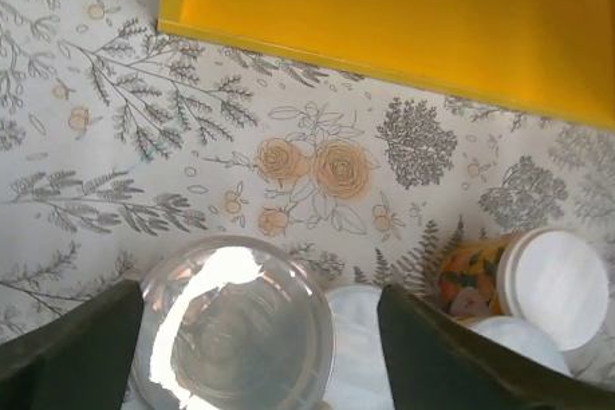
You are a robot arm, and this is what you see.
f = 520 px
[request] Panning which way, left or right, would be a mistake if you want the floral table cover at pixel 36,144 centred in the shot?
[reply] Right
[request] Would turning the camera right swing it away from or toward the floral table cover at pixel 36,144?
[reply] Away from
